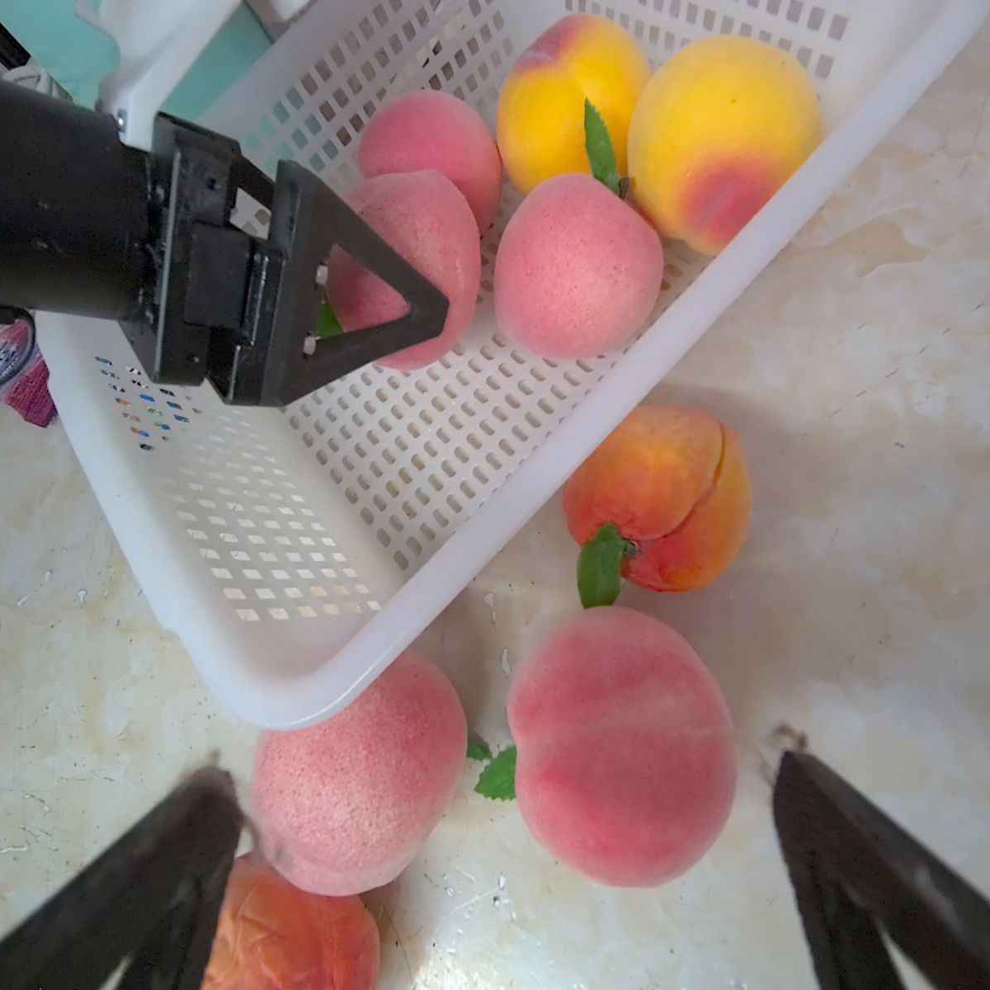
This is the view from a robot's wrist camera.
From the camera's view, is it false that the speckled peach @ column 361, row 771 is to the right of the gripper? Yes
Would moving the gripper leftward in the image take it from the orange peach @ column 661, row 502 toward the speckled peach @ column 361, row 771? Yes
